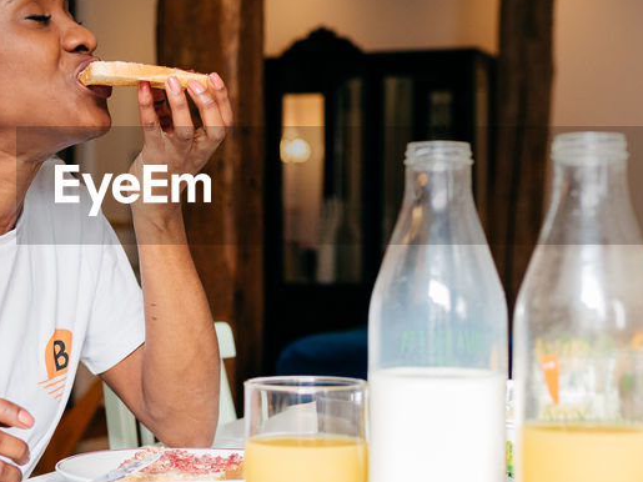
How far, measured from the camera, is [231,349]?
2022mm

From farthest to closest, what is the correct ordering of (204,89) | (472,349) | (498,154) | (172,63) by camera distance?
(498,154)
(172,63)
(204,89)
(472,349)

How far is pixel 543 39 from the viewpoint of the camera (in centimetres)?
655

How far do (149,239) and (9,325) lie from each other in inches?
8.1

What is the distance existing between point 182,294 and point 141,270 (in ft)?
0.22

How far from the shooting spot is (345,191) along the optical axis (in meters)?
6.61

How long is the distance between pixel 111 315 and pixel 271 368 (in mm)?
3699

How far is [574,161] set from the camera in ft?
2.45

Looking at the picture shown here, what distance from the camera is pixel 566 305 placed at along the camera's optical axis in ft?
2.45

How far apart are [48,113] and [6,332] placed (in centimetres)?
25

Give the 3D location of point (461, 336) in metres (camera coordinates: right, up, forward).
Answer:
(0.09, -0.06, 0.80)

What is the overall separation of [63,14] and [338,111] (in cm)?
518

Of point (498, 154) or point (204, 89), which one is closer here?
point (204, 89)

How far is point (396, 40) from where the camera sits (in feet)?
22.7

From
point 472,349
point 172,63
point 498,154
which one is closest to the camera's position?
point 472,349

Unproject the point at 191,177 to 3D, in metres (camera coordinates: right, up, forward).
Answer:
(-0.16, 0.08, 1.53)

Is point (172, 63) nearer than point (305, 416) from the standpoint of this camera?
No

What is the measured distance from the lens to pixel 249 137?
11.0 feet

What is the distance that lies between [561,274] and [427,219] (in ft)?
0.32

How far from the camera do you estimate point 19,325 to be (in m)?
1.37

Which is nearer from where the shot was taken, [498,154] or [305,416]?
[305,416]

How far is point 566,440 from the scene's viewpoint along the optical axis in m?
0.71

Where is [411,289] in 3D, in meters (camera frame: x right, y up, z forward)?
(0.06, -0.03, 0.81)
